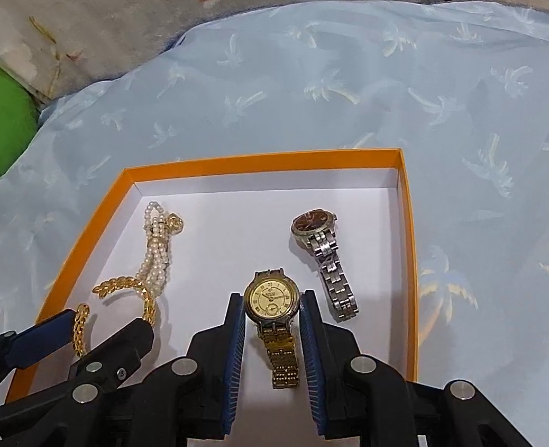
1. What is the distance between the camera and the silver watch seen at column 326, row 262?
1: 16.9 cm 2: 25.1 cm
1
2. The point at column 376, row 255 is it farther from camera than the gold watch seen at column 273, row 299?
1: No 2: Yes
2
3. Which object, the point at column 475, row 248 or the point at column 378, row 215, has more distance to the camera?
1: the point at column 475, row 248 2: the point at column 378, row 215
2
4. From where the camera is, is the point at column 101, row 140 the more distant one compared to the point at column 154, row 327?
1: Yes 2: No
1
